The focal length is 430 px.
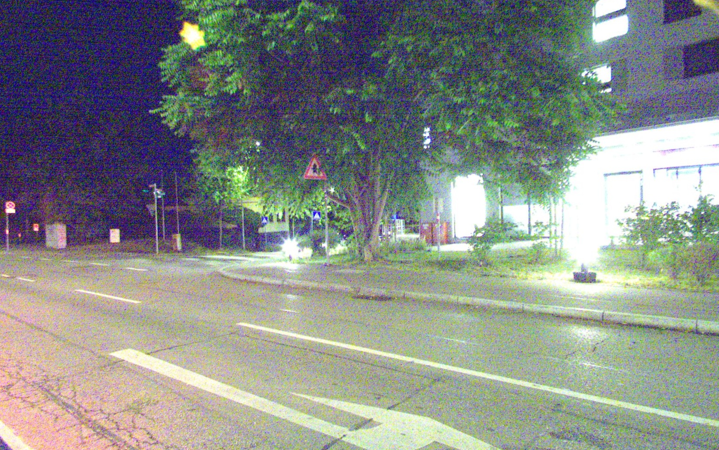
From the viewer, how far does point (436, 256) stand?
15629 millimetres

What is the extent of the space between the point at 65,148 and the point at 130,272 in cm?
2365

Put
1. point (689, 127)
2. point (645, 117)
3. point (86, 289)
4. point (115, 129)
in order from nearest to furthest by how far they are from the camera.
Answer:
point (86, 289)
point (689, 127)
point (645, 117)
point (115, 129)

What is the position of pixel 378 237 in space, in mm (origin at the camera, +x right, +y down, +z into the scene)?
(545, 357, 13089)

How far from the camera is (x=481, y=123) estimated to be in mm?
8597

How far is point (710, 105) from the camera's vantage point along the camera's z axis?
16910 mm

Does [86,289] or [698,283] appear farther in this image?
[86,289]

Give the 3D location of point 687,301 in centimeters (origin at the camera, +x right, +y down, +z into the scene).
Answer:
(495, 113, 685)

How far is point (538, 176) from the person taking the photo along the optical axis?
10.8 m

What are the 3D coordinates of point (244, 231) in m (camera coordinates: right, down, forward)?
(-10.38, 0.61, 38.57)

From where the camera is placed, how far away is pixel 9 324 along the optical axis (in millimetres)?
6361

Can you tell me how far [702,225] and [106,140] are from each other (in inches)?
1222

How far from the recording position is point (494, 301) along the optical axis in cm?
739

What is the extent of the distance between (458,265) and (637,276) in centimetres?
415

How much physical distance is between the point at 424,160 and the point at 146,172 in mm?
26180

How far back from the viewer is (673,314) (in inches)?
247

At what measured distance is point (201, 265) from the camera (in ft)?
58.2

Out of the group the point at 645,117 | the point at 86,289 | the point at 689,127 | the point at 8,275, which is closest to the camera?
the point at 86,289

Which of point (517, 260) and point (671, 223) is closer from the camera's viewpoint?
point (671, 223)

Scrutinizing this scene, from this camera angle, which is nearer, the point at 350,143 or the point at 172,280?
the point at 350,143

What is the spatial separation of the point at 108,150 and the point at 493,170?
92.0 feet

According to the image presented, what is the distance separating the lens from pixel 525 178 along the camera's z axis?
1081 cm

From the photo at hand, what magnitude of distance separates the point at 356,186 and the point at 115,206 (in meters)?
26.0
